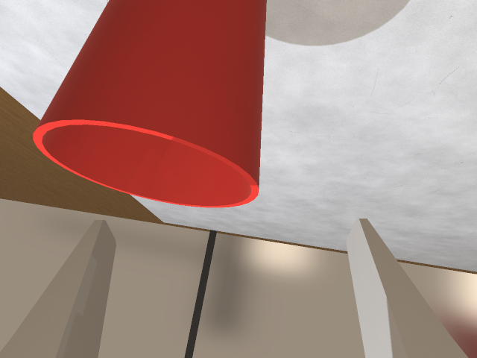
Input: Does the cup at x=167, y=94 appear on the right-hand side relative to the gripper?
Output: No.
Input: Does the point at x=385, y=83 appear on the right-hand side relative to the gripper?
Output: Yes.
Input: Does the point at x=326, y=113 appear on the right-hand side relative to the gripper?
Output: Yes.
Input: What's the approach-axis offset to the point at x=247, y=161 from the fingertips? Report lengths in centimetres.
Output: 1.3 centimetres.
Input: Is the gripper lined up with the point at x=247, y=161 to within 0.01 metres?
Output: No.
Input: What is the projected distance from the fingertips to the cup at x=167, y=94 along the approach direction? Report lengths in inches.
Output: 0.8 inches.
